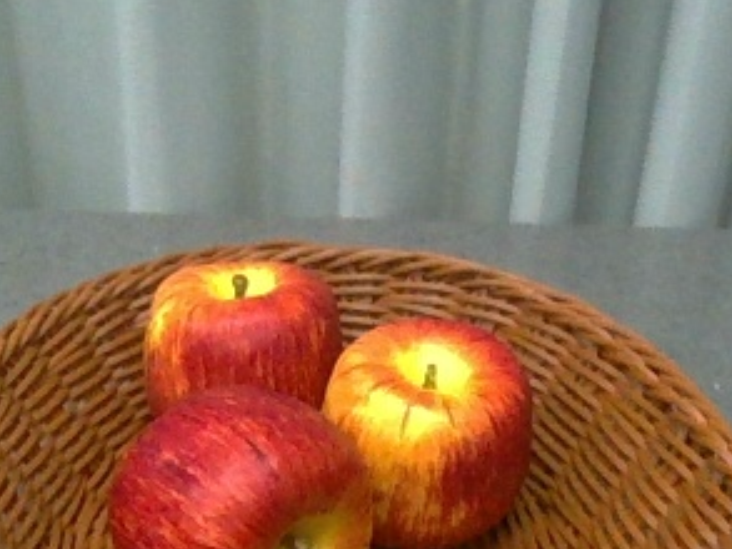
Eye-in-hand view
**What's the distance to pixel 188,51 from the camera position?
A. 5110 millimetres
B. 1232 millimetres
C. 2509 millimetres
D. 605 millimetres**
D

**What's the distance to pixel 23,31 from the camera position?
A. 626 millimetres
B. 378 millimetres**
A

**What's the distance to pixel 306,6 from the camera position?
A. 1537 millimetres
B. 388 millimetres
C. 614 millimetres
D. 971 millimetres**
C

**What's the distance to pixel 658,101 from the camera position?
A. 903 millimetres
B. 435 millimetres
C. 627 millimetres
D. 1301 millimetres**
C

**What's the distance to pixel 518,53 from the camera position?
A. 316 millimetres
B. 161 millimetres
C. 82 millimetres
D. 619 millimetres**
D

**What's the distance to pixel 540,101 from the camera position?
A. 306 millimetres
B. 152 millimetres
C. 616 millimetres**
C

